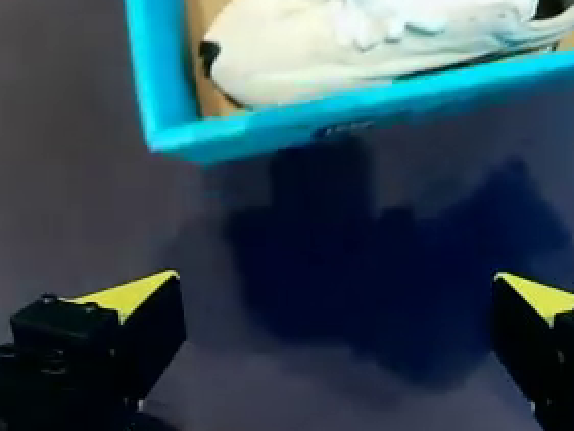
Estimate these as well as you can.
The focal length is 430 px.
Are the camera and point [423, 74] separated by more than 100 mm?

yes

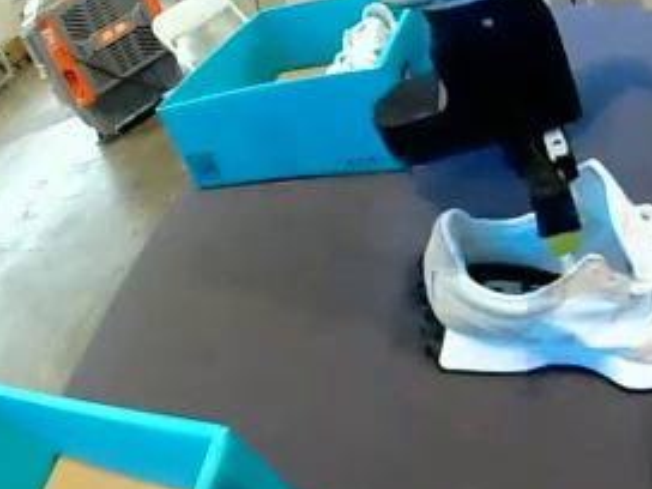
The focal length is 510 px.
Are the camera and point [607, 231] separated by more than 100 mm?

yes

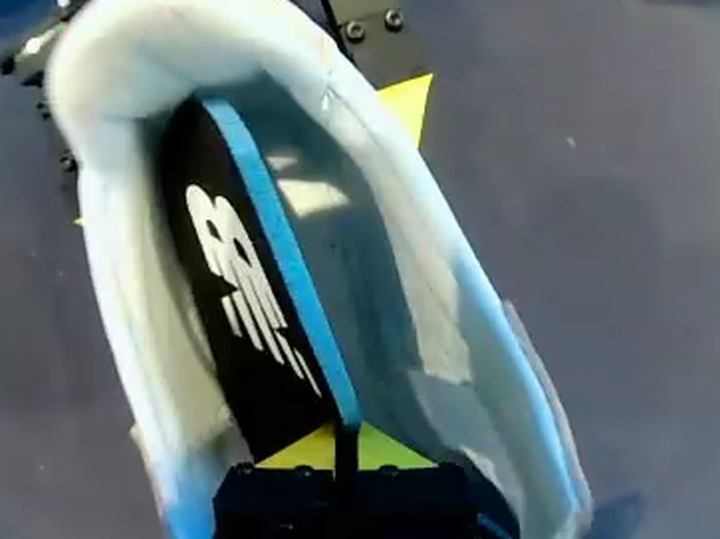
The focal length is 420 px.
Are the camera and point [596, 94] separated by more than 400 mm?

no

